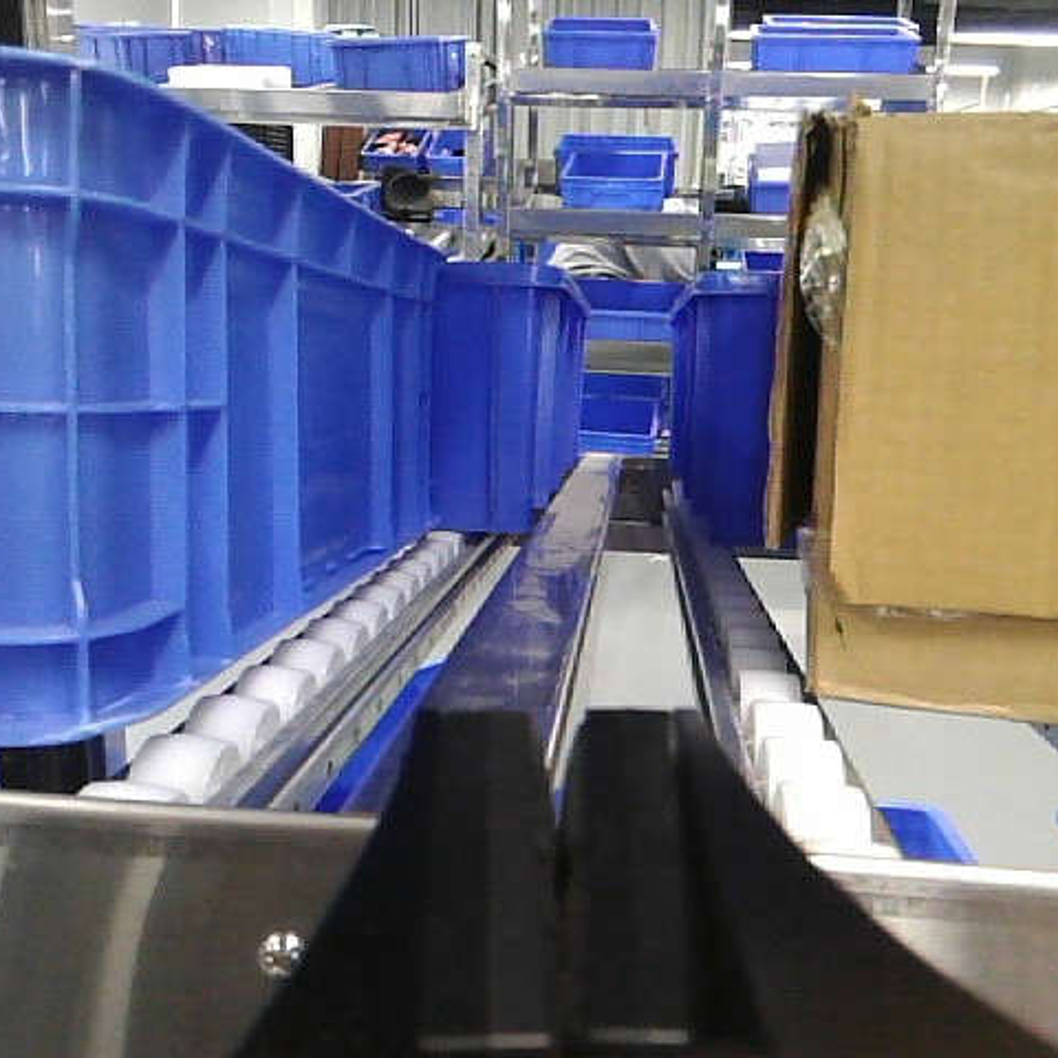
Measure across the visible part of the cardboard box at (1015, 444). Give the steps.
True span ≈ 19.3 cm
Opposite edges: (1015, 113), (1015, 719)
Span in the image = 719 − 113 = 606 px
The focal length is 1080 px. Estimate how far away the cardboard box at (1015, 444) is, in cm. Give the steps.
Distance from the camera = focal length × true span / span in the image = 1080 × 19.3 / 606 = 34.4 cm
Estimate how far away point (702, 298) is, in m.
0.674
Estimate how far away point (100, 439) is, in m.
0.274
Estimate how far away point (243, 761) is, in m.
0.333
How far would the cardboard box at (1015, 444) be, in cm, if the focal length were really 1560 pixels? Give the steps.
Distance from the camera = focal length × true span / span in the image = 1560 × 19.3 / 606 = 49.7 cm
